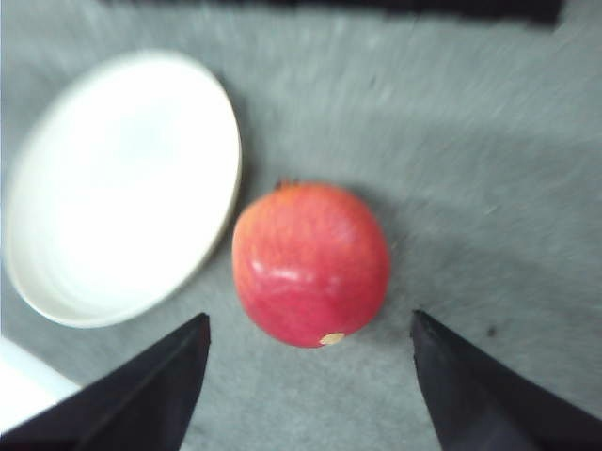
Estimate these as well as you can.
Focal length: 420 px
To grasp the pomegranate, the gripper must open about 2.8 in.
When the pomegranate and the white plate are compared by distance to the camera, the closer is the pomegranate.
